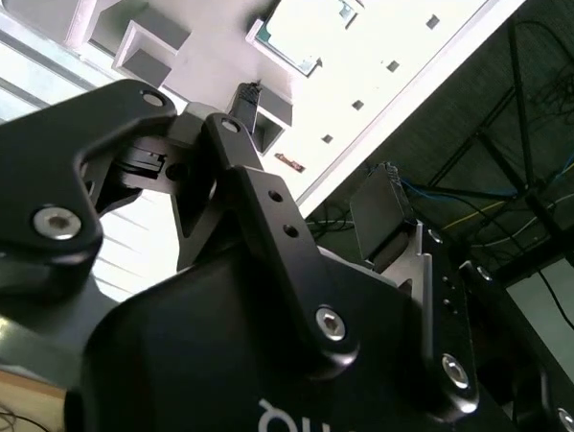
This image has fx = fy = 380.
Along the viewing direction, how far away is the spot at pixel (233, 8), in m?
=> 0.27
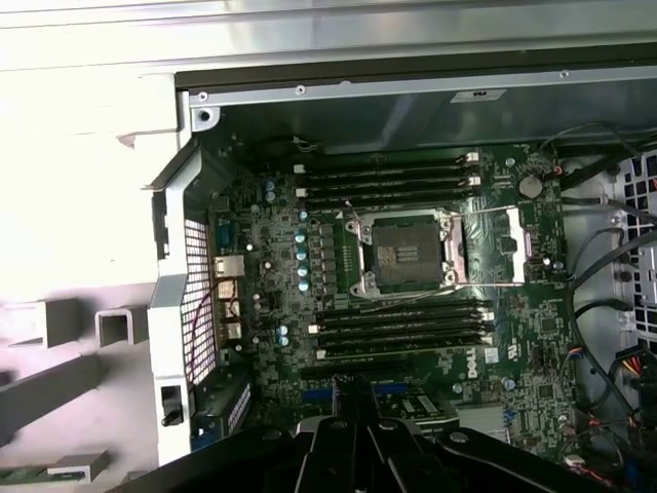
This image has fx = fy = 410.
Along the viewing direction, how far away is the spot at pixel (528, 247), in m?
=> 0.30
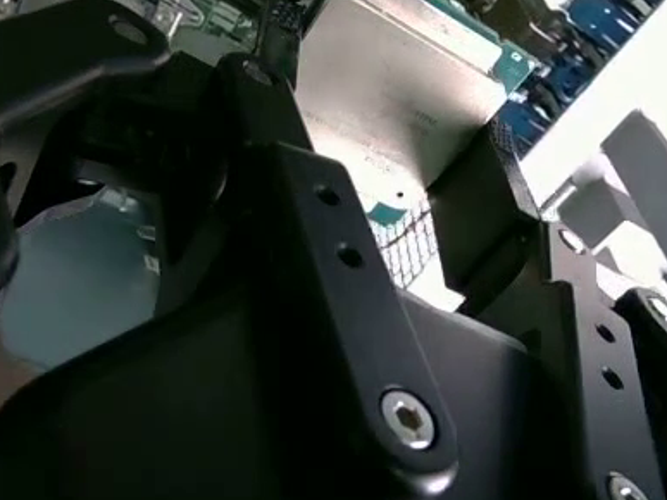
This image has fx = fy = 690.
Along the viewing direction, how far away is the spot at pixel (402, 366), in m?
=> 0.07
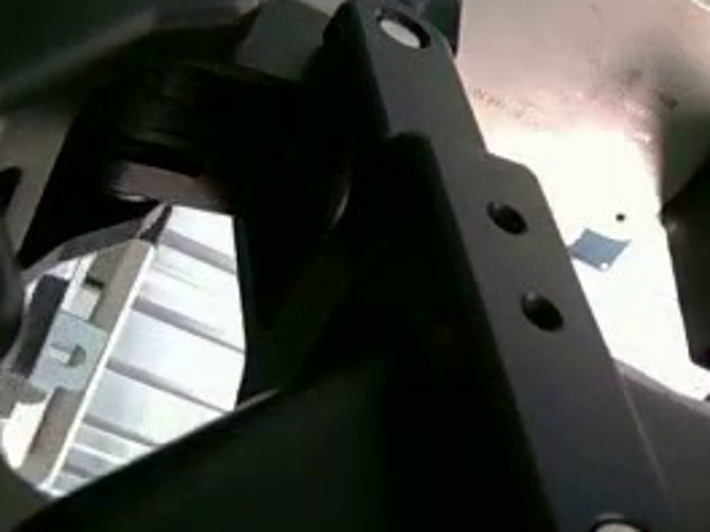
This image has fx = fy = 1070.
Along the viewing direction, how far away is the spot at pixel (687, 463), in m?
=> 0.09
